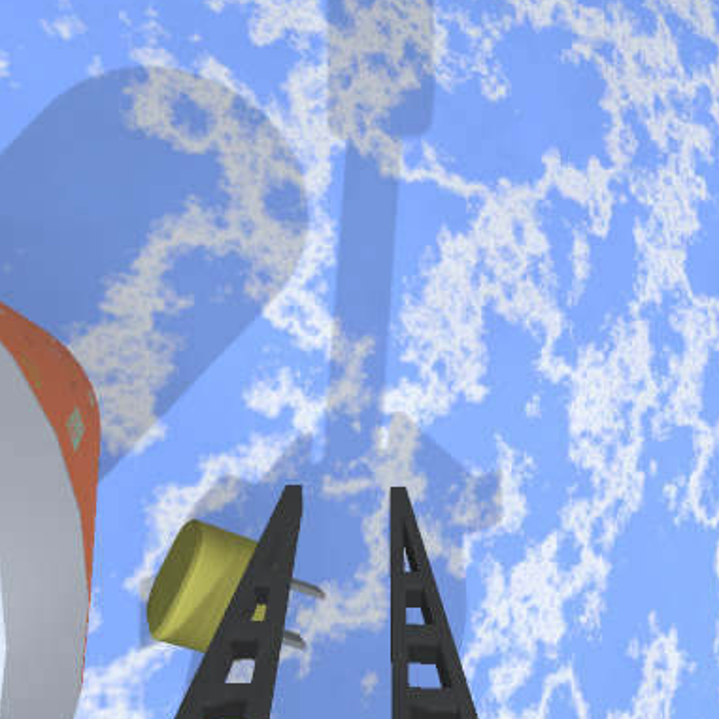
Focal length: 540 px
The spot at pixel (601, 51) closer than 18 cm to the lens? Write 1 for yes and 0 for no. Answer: 0
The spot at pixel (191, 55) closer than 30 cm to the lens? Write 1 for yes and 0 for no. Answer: 1
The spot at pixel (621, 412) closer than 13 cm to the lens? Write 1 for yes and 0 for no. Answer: 0
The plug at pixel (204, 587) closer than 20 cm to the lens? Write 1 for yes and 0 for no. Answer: 1
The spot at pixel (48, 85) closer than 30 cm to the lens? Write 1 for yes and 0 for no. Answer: 1
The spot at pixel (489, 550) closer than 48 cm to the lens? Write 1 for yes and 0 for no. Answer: 1
